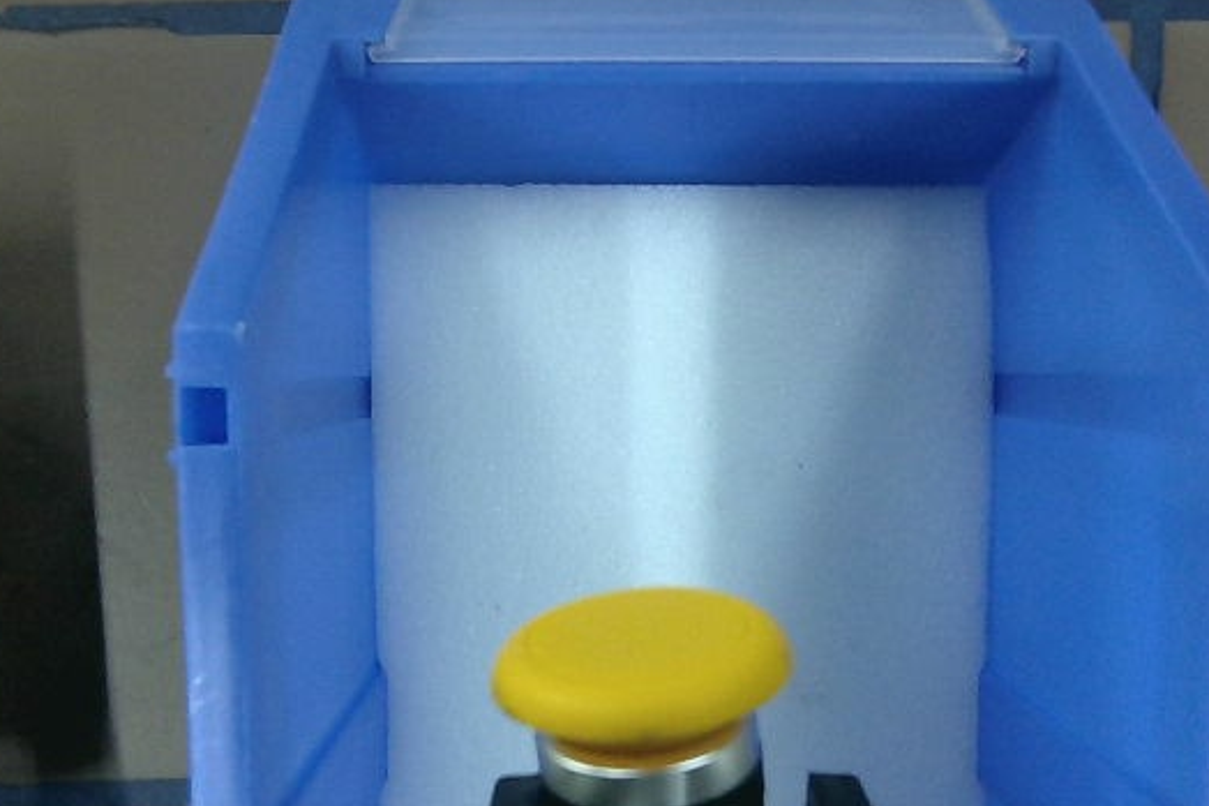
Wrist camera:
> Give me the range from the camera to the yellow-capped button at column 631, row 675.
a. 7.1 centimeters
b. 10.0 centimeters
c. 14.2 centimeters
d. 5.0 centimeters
c
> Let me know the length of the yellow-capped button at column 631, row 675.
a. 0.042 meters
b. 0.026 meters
a
